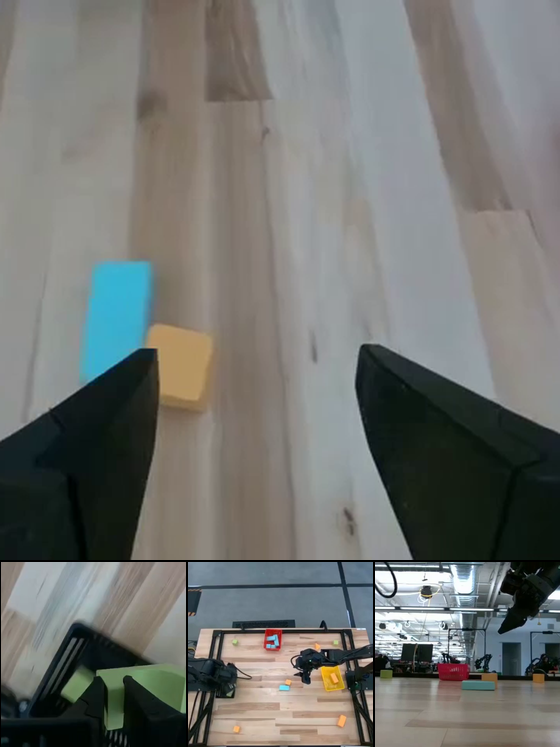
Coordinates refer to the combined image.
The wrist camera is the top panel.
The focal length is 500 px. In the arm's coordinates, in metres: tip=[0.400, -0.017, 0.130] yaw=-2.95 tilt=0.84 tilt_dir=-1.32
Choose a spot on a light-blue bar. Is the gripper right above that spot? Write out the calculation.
Light-blue bar: at (117, 318)
Spot straight below the gripper: (256, 459)
Offset right in the image ~ -0.063 m
Offset up in the image ~ 0.062 m
Image right, in the arm's axes = (cos(yaw), sin(yaw)) = (cos(-2.95), sin(-2.95)) = (-0.982, -0.190)
Image up, in the arm's axes = (-sin(yaw), cos(yaw)) = (0.190, -0.982)
Move = offset right * image right + offset up * image up = -0.063 * (-0.982, -0.190) + 0.062 * (0.190, -0.982) = (0.074, -0.049) m
Target = tip + move = (0.400, -0.017) + (0.074, -0.049) = (0.474, -0.066) m
Length of the move = sqrt(0.074**2 + (-0.049)**2) = 0.089 m
Lined up (within 0.02 m)? 0.089 >= 0.02, so no
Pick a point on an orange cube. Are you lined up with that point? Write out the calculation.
Orange cube: at (178, 369)
Spot straight below the gripper: (256, 459)
Offset right in the image ~ -0.031 m
Offset up in the image ~ 0.033 m
Image right, in the arm's axes = (cos(yaw), sin(yaw)) = (cos(-2.95), sin(-2.95)) = (-0.982, -0.190)
Image up, in the arm's axes = (-sin(yaw), cos(yaw)) = (0.190, -0.982)
Move = offset right * image right + offset up * image up = -0.031 * (-0.982, -0.190) + 0.033 * (0.190, -0.982) = (0.037, -0.027) m
Target = tip + move = (0.400, -0.017) + (0.037, -0.027) = (0.437, -0.044) m
Length of the move = sqrt(0.037**2 + (-0.027)**2) = 0.046 m
Lined up (within 0.02 m)? 0.046 >= 0.02, so no
